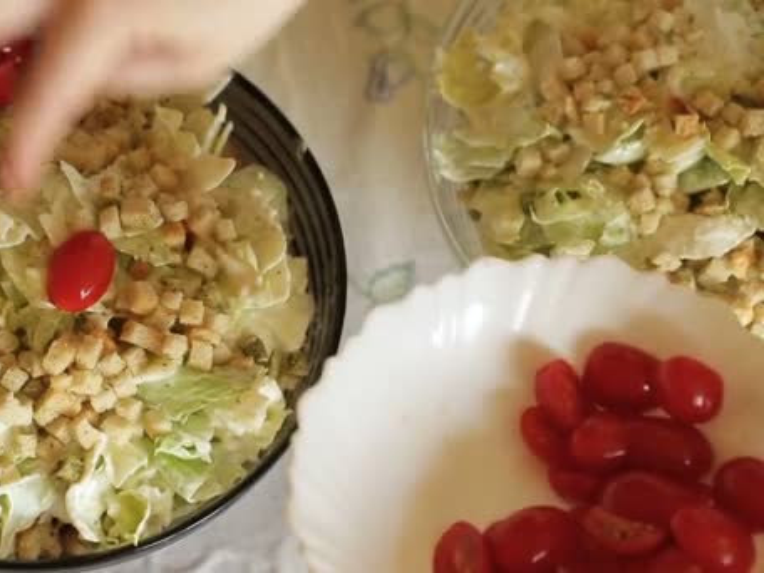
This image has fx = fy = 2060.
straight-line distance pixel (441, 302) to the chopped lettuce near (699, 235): 125 millimetres
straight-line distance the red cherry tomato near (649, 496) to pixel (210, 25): 235 millimetres
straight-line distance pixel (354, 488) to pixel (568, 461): 81 millimetres
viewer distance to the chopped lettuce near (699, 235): 848 millimetres
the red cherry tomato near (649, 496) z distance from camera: 752 millimetres
